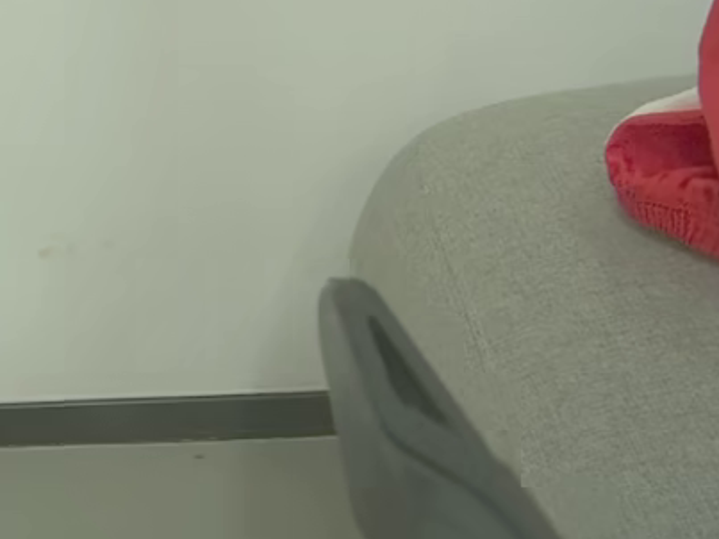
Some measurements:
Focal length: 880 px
Tell me how far into the scene the spot at pixel (x=427, y=297) sits, measured from the camera. Give it in mm. No need to be exact. Return JSON.
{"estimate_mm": 420}
Tell me how far into the scene the spot at pixel (x=655, y=166) sits, measured from the camera. Give it in mm. No need to be exact. Return JSON.
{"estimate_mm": 373}
Tell me how far into the scene the spot at pixel (x=455, y=181) sits, measured from the camera. Give it in mm. No need to be exact. Return JSON.
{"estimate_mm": 475}
